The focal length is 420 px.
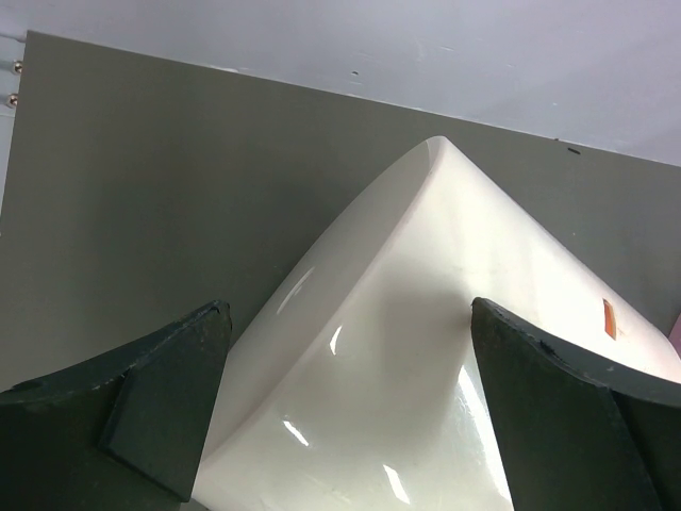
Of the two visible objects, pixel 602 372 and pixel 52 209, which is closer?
pixel 602 372

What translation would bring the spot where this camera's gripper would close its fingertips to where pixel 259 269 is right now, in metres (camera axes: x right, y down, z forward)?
(-0.080, -0.007, 0.230)

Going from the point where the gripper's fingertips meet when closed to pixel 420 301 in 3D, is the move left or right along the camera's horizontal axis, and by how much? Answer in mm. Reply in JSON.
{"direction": "right", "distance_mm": 26}

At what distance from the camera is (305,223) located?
400 mm

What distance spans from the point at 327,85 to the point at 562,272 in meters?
0.32

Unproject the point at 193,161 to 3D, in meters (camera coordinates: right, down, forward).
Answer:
(-0.137, -0.085, 0.372)

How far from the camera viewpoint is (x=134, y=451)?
0.09 meters

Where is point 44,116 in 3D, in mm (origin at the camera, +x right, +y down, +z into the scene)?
(-247, -114, 336)

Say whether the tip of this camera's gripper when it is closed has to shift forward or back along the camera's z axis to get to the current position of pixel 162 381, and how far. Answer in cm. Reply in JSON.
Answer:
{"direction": "back", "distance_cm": 4.8}

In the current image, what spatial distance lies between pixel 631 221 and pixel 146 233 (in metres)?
0.59

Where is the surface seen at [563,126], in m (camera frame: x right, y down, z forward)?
(0.261, -0.156, 0.495)

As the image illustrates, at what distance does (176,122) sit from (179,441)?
0.33 meters

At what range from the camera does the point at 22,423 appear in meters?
0.06

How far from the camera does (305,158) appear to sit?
0.41m

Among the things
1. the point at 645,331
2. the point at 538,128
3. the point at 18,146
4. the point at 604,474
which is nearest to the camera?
the point at 604,474

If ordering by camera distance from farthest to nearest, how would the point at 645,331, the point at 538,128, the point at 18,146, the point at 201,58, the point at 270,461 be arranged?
the point at 538,128
the point at 201,58
the point at 18,146
the point at 645,331
the point at 270,461

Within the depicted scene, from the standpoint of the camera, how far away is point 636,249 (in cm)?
55.3

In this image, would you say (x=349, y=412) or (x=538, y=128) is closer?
(x=349, y=412)

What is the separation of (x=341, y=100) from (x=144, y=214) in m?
0.23

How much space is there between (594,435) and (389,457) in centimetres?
9.1

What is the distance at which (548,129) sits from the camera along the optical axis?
504mm

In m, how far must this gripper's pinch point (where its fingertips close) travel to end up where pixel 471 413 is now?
0.06

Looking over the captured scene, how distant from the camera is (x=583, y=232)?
52.3 centimetres

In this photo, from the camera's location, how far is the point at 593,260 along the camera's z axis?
52.2 cm

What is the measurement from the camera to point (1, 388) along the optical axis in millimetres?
302

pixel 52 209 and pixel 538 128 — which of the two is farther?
pixel 538 128

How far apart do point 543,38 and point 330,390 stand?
1.155 feet
